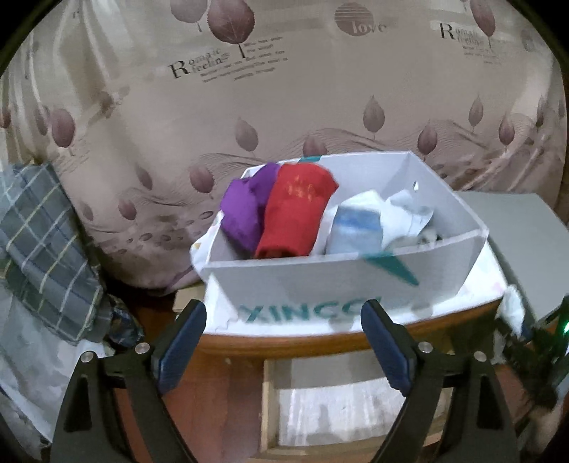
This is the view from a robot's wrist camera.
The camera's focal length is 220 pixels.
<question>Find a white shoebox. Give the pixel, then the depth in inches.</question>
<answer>(320,281), 7.7 inches</answer>
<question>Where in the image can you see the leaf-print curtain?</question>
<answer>(285,89)</answer>
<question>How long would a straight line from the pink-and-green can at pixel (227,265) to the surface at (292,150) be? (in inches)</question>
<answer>not in this picture</answer>
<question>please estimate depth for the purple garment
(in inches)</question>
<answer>9.3 inches</answer>
